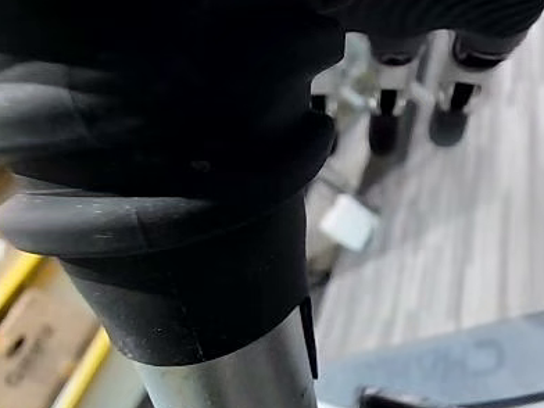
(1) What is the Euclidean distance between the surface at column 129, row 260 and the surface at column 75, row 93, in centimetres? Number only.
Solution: 3.0
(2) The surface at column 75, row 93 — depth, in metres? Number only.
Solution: 0.053
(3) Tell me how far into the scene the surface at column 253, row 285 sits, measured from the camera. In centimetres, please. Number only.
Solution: 8.4
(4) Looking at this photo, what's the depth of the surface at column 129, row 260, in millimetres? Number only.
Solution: 73
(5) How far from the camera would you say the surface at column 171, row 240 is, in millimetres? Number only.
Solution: 66
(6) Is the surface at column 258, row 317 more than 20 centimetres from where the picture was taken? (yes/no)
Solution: No.
